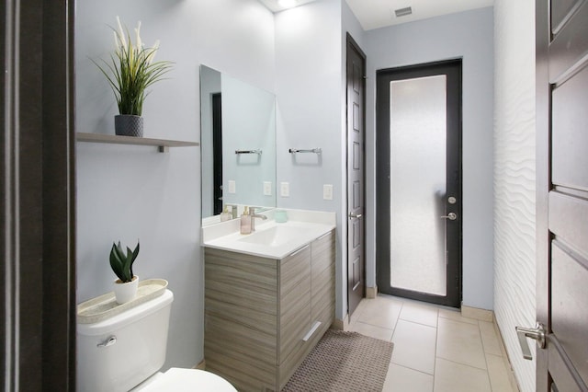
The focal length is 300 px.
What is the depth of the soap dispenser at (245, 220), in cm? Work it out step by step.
Edges: (245, 206), (245, 234)
Physical size ~ 21.4 cm
Size in pixels = 234 - 206 = 28 px
Distance from the camera = focal length * physical size / size in pixels = 300 * 21.4 / 28 = 229.3 cm
